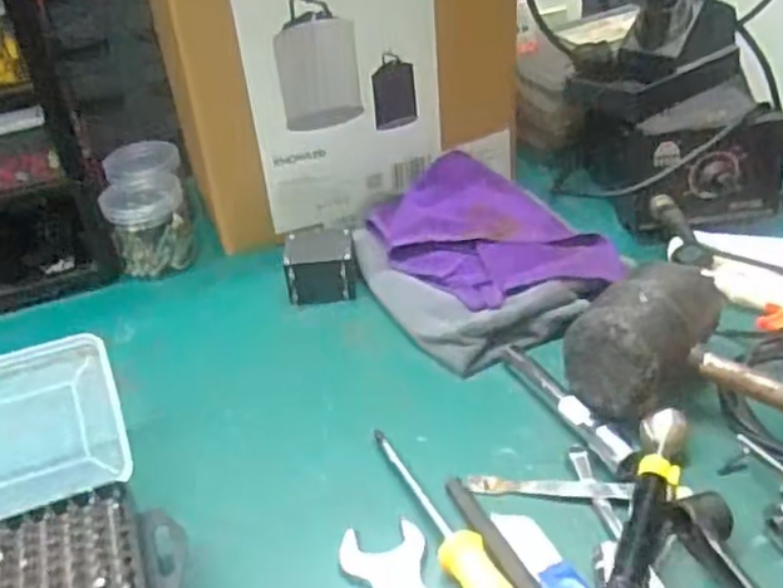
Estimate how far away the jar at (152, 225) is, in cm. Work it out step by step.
Edge pixels: (133, 181), (161, 276)
Real size ≈ 8.0 cm
Apparent size = √((161 - 133)² + (276 - 181)²) = 99 px
Focal length ≈ 800 px
Distance = focal length × real size / apparent size = 800 × 8.0 / 99 = 64.6 cm
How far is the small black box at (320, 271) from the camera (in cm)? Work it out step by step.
Edge pixels: (319, 227), (319, 304)
Real size ≈ 5.9 cm
Apparent size = 304 - 227 = 77 px
Distance = focal length × real size / apparent size = 800 × 5.9 / 77 = 61.3 cm
